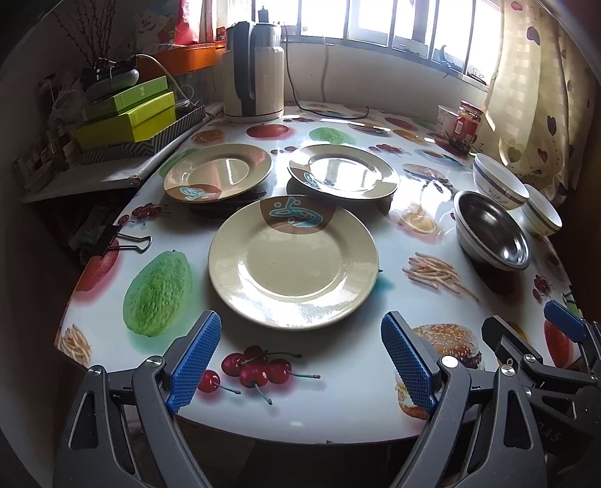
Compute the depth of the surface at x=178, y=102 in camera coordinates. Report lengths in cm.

42.6

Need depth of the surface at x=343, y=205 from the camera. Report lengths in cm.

25.5

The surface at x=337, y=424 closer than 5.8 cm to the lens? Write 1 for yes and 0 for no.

0

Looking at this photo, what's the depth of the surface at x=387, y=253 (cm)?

21.5

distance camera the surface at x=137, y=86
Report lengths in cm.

29.4

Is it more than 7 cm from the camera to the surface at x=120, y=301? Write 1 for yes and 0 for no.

1

